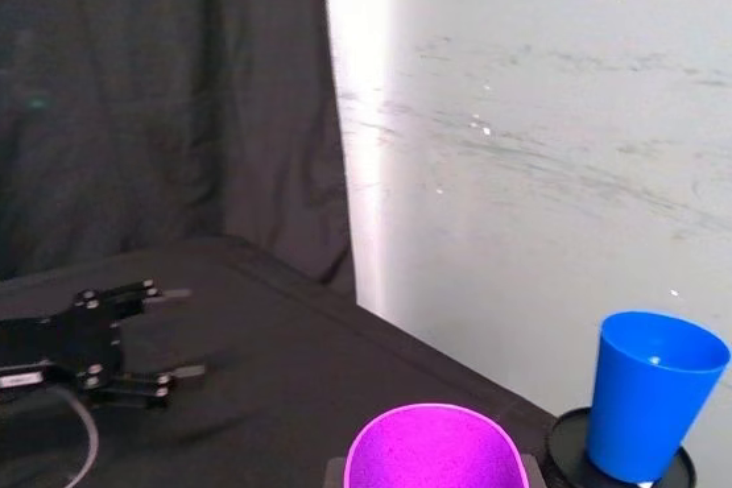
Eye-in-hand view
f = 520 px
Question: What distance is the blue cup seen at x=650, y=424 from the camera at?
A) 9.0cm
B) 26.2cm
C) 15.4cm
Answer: B

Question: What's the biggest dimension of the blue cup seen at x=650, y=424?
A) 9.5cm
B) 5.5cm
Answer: A

